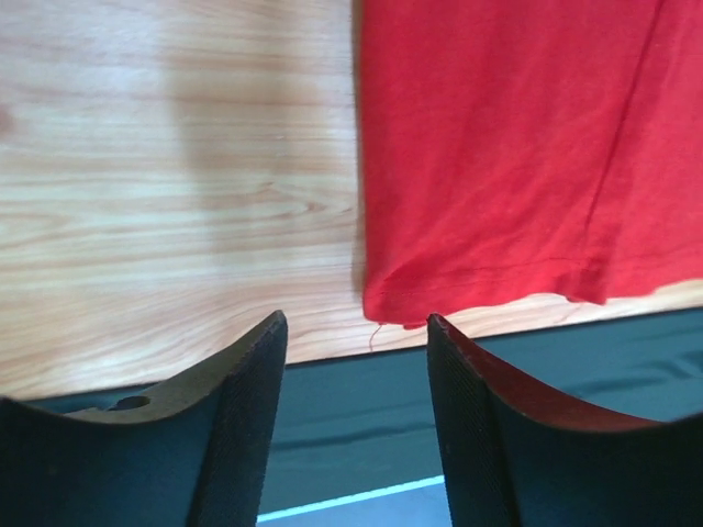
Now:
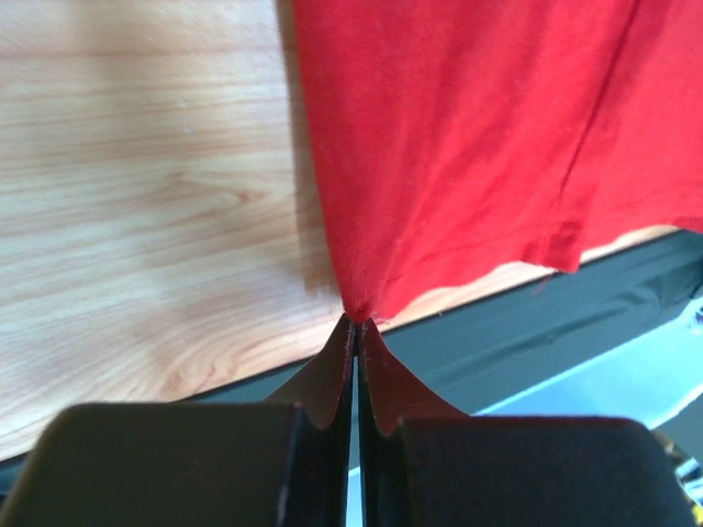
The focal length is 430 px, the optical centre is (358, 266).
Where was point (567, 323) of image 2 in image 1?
[597, 380]
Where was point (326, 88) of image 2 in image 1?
[379, 135]
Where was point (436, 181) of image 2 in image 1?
[462, 216]
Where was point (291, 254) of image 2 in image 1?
[341, 258]
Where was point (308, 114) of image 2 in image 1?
[364, 152]
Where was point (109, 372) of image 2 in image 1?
[192, 330]
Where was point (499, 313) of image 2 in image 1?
[523, 353]
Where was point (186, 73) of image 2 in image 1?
[286, 117]
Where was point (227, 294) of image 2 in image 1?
[288, 283]
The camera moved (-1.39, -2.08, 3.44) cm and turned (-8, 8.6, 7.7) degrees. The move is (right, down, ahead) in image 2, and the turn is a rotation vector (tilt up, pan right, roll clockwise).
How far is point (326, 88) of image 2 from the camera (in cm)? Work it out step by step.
Match in image 1: (379, 135)
Lens distortion: small
Without the rotation = (379, 135) rotated by (8, -8.6, -7.7) degrees = (291, 68)
Parallax in x = 291 − 326 = -35 px
Pixels from centre = 291 − 358 = -67 px
Depth = (focal length × move right − pixels from centre × move ahead) / parallax = (430 × (-1.39) − (-67) × 3.44) / (-35) = (-597.7 − (-230.48)) / (-35) = -367.22 / (-35) = 10.5 cm
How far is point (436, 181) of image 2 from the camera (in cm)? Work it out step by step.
Match in image 1: (462, 216)
Lens distortion: small
Without the rotation = (462, 216) rotated by (8, -8.6, -7.7) degrees = (386, 146)
Parallax in x = 386 − 436 = -50 px
Pixels from centre = 386 − 358 = 28 px
Depth = (focal length × move right − pixels from centre × move ahead) / parallax = (430 × (-1.39) − 28 × 3.44) / (-50) = (-597.7 − 96.32) / (-50) = -694.02 / (-50) = 13.9 cm
